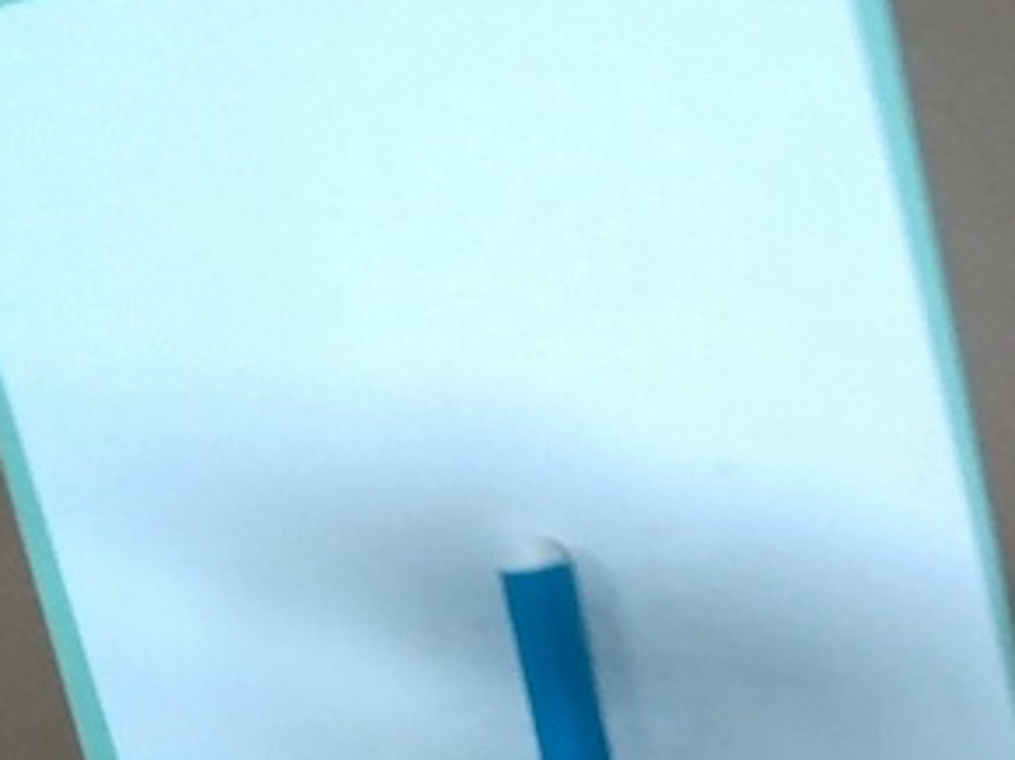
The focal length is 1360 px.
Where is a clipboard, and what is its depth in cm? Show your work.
Pixel: (474, 236)
Opposite edges: (49, 629), (975, 423)
Size in pixels = sqrt((975 - 49)^2 + (629 - 423)^2) = 949 px
Actual size ≈ 22.3 cm
Depth = focal length * actual size / size in pixels = 1360 * 22.3 / 949 = 32.0 cm
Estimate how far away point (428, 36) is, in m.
0.303
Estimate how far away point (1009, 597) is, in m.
0.317
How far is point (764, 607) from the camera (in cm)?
31.7
